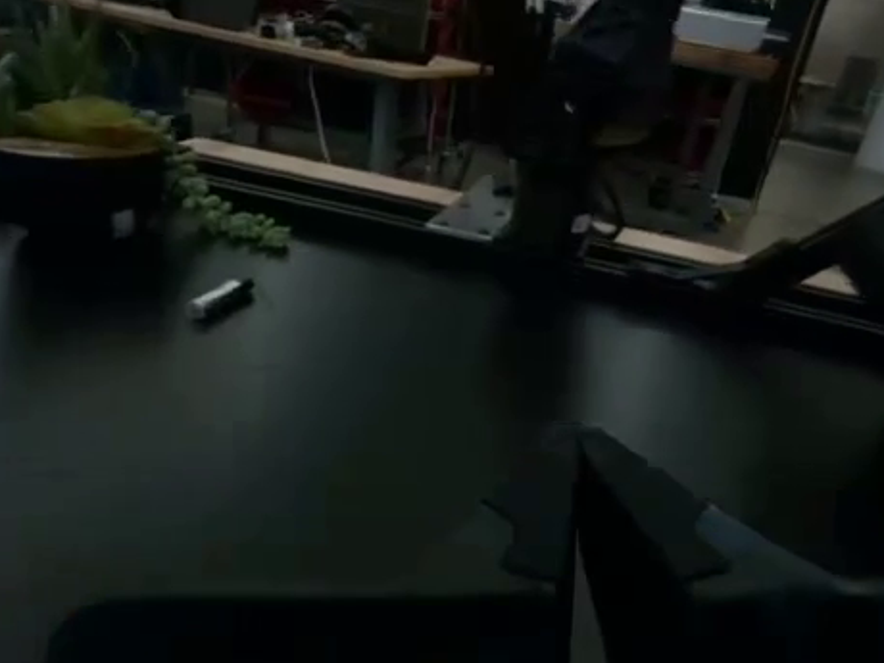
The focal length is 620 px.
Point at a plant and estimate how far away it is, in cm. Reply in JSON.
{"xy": [58, 145], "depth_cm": 34.5}
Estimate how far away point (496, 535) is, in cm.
6.6
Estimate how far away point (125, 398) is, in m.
0.261
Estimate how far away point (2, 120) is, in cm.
33.6
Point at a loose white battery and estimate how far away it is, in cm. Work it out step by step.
Location: (221, 296)
Edge pixels: (189, 316), (253, 285)
Span in pixels = sqrt((253 - 189)^2 + (316 - 285)^2) = 71 px
True span: about 4.1 cm
Depth = focal length * true span / span in pixels = 620 * 4.1 / 71 = 35.8 cm
